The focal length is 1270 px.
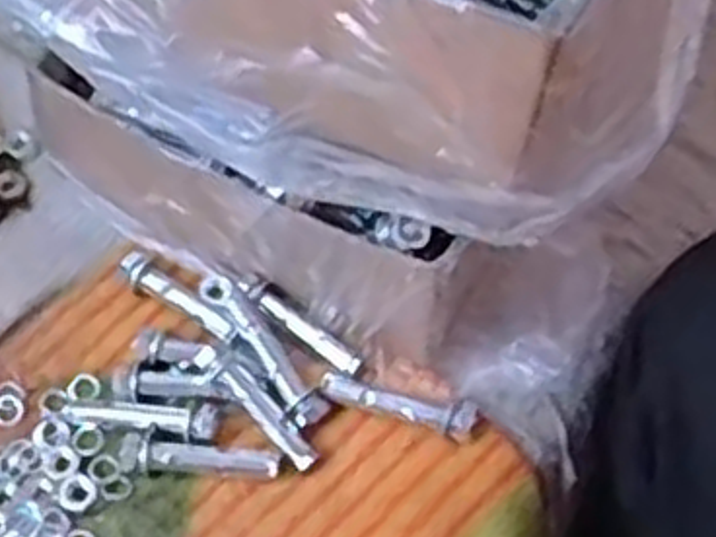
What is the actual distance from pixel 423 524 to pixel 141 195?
159mm

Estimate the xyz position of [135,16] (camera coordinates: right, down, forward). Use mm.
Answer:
(-64, -72, 365)

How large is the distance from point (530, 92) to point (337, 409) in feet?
0.501

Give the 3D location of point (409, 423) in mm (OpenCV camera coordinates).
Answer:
(18, 56, 461)

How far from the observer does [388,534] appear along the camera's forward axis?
1.460 feet

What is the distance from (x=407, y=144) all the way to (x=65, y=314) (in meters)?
0.169

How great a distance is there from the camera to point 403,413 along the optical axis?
46.3 cm

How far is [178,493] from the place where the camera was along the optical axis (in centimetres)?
44.8

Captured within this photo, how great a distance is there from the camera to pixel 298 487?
17.80 inches

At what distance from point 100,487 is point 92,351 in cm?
5.6

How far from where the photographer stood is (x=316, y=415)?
46.2 cm

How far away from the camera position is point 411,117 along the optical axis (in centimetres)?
38.2

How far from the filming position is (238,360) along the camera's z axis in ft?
1.540

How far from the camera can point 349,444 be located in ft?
1.509

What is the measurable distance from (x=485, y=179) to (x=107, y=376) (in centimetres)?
16.7

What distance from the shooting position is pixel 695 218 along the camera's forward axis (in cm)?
52.0

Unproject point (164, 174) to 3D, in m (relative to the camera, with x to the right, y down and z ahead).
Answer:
(-0.070, -0.034, 0.456)
